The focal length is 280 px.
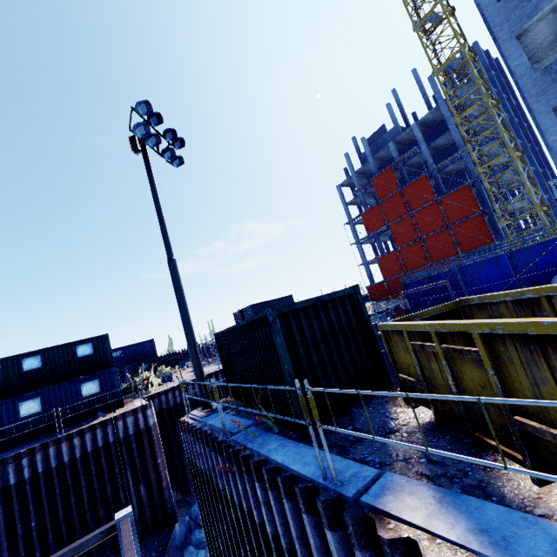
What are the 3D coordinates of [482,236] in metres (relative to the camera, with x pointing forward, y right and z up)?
(33.72, 24.71, 5.11)

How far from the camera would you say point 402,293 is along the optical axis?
1686 centimetres

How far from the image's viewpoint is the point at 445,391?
13.2 ft

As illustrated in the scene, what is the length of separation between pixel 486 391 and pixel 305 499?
2773 millimetres

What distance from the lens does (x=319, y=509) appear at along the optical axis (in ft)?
11.7

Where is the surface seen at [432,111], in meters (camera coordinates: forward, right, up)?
(38.09, 21.01, 22.80)

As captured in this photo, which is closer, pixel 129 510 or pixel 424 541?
pixel 424 541

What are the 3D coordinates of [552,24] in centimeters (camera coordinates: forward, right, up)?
(1363, 1340, 1242)

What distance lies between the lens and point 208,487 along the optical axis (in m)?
8.11

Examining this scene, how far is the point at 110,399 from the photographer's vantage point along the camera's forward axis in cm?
1772

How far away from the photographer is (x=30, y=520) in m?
12.9

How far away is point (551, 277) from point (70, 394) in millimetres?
24855

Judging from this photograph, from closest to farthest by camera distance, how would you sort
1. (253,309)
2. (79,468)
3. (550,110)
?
(550,110) → (79,468) → (253,309)

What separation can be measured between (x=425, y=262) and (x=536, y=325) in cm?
4207

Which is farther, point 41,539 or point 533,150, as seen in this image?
point 533,150

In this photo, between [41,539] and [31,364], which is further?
[31,364]

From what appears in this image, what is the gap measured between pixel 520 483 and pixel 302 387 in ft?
11.1

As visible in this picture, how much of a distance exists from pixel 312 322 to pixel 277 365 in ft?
3.98

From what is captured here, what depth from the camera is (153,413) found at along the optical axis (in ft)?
55.2

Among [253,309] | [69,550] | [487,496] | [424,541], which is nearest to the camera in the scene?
[424,541]

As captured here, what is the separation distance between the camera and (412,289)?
15891mm

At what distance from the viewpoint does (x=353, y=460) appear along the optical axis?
4227 mm

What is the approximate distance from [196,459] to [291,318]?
21.5 ft
